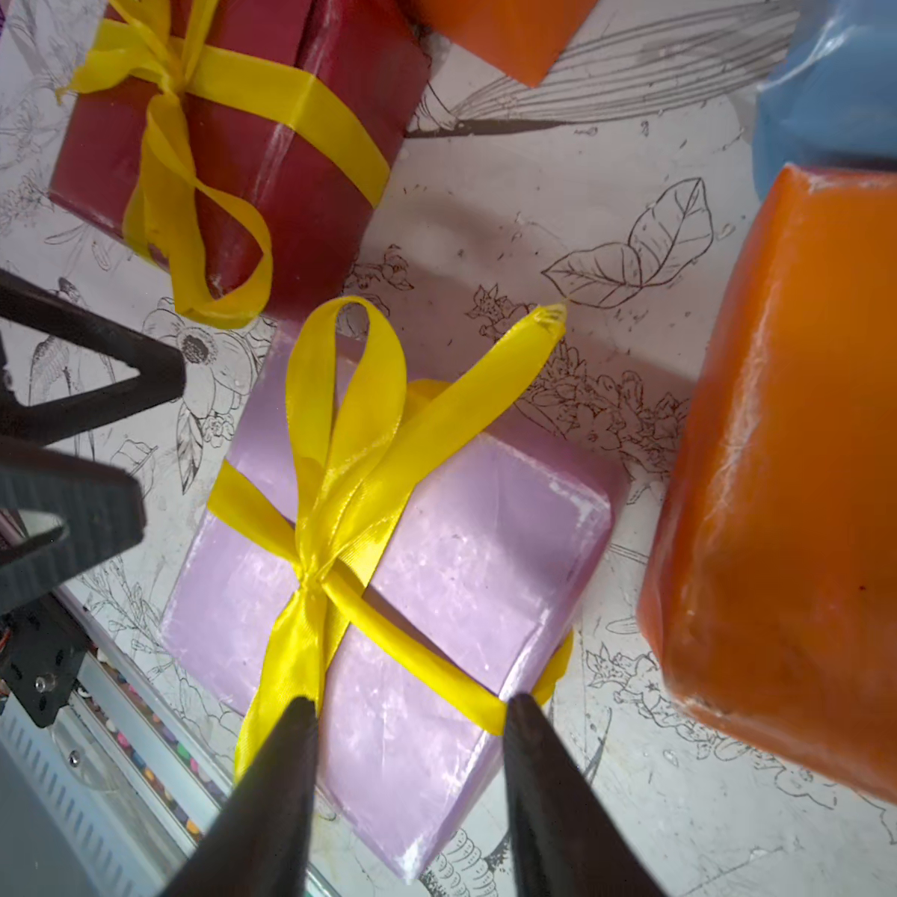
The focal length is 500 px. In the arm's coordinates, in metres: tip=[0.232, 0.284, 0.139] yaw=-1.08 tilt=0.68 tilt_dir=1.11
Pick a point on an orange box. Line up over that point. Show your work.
Orange box: pixel (891, 599)
Where the gripper would land: (493, 641)
Offset right in the picture ≈ 0.089 m
Offset up in the picture ≈ 0.020 m
Picture right, in the arm's axes = (cos(yaw), sin(yaw)) = (cos(-1.08), sin(-1.08)) = (0.471, -0.882)
Picture up, in the arm's axes = (-sin(yaw), cos(yaw)) = (0.882, 0.471)
Move = offset right × picture right + offset up × picture up = 0.089 × (0.471, -0.882) + 0.020 × (0.882, 0.471) = (0.060, -0.069) m
Goal = tip + move = (0.232, 0.284) + (0.060, -0.069) = (0.292, 0.215) m
Distance to move = √(0.060² + (-0.069)²) = 0.091 m
Lined up before the move (within 0.02 m)? 0.091 ≥ 0.02, so no
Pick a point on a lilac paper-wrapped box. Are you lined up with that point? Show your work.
Lilac paper-wrapped box: pixel (502, 534)
Where the gripper would land: (493, 641)
Offset right in the picture ≈ 0.003 m
Offset up in the picture ≈ 0.029 m
Picture right, in the arm's axes = (cos(yaw), sin(yaw)) = (cos(-1.08), sin(-1.08)) = (0.471, -0.882)
Picture up, in the arm's axes = (-sin(yaw), cos(yaw)) = (0.882, 0.471)
Move = offset right × picture right + offset up × picture up = 0.003 × (0.471, -0.882) + 0.029 × (0.882, 0.471) = (0.027, 0.011) m
Goal = tip + move = (0.232, 0.284) + (0.027, 0.011) = (0.259, 0.295) m
Distance to move = √(0.027² + 0.011²) = 0.029 m
Lined up (within 0.02 m)? 0.029 ≥ 0.02, so no
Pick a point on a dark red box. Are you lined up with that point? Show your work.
Dark red box: pixel (342, 39)
Where the gripper would land: (493, 641)
Offset right in the picture ≈ -0.059 m
Offset up in the picture ≈ 0.198 m
Picture right, in the arm's axes = (cos(yaw), sin(yaw)) = (cos(-1.08), sin(-1.08)) = (0.471, -0.882)
Picture up, in the arm's axes = (-sin(yaw), cos(yaw)) = (0.882, 0.471)
Move = offset right × picture right + offset up × picture up = -0.059 × (0.471, -0.882) + 0.198 × (0.882, 0.471) = (0.147, 0.145) m
Goal = tip + move = (0.232, 0.284) + (0.147, 0.145) = (0.379, 0.429) m
Distance to move = √(0.147² + 0.145²) = 0.206 m
Lined up (within 0.02 m)? 0.206 ≥ 0.02, so no
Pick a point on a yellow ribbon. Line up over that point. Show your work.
Yellow ribbon: pixel (267, 88)
Where the gripper would land: (493, 641)
Offset right in the picture ≈ -0.090 m
Offset up in the picture ≈ 0.184 m
Picture right, in the arm's axes = (cos(yaw), sin(yaw)) = (cos(-1.08), sin(-1.08)) = (0.471, -0.882)
Picture up, in the arm's axes = (-sin(yaw), cos(yaw)) = (0.882, 0.471)
Move = offset right × picture right + offset up × picture up = -0.090 × (0.471, -0.882) + 0.184 × (0.882, 0.471) = (0.120, 0.166) m
Goal = tip + move = (0.232, 0.284) + (0.120, 0.166) = (0.352, 0.450) m
Distance to move = √(0.120² + 0.166²) = 0.205 m
Lined up before the move (within 0.02 m)? 0.205 ≥ 0.02, so no
